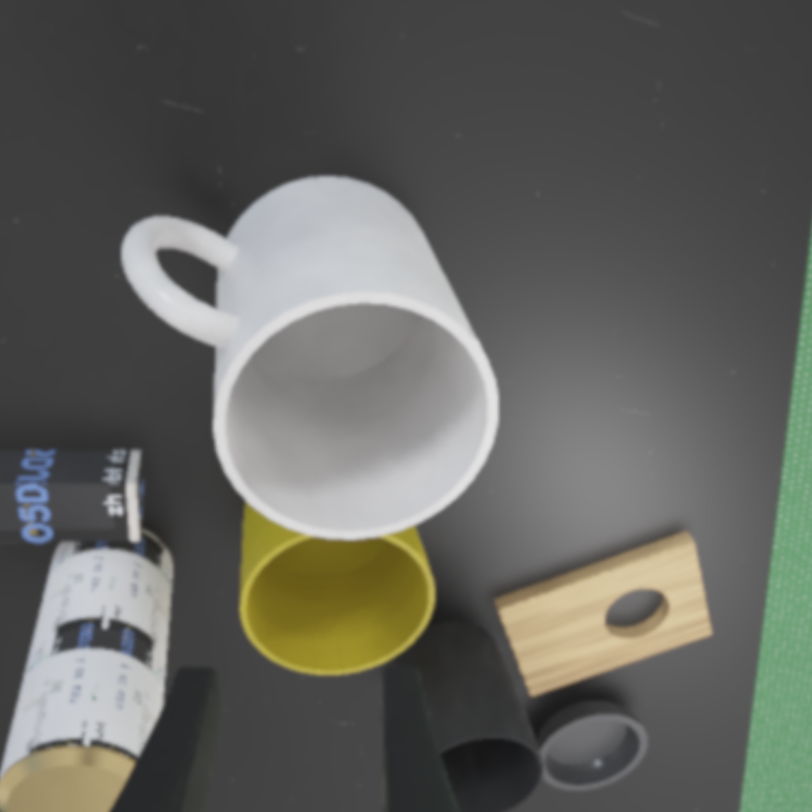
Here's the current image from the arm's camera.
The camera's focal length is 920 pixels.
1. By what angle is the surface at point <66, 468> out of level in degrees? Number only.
90
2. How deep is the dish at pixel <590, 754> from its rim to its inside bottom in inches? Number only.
0.5
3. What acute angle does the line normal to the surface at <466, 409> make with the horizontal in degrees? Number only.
0
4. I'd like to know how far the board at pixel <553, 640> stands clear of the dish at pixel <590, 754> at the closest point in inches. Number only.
0.9
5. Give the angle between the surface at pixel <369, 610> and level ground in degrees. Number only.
88
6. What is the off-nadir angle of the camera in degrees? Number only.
31
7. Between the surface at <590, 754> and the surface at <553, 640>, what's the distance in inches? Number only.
4.2
